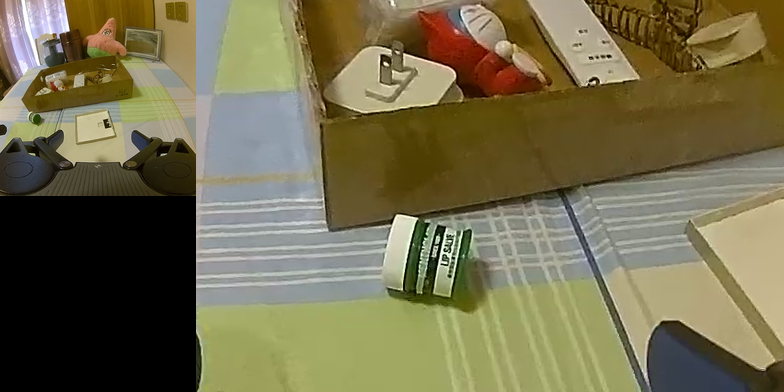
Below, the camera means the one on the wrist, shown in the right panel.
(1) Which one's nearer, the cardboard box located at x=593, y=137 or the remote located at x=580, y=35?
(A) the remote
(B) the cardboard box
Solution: B
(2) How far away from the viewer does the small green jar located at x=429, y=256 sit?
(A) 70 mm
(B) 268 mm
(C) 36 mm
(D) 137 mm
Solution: B
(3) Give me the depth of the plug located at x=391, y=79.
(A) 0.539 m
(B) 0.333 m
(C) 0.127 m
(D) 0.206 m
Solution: B
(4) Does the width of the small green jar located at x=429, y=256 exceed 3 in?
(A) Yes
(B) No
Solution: B
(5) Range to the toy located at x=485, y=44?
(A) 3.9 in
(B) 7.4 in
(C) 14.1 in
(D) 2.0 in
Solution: C
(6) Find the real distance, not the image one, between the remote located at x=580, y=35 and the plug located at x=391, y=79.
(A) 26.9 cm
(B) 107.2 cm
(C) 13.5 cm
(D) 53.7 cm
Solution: C
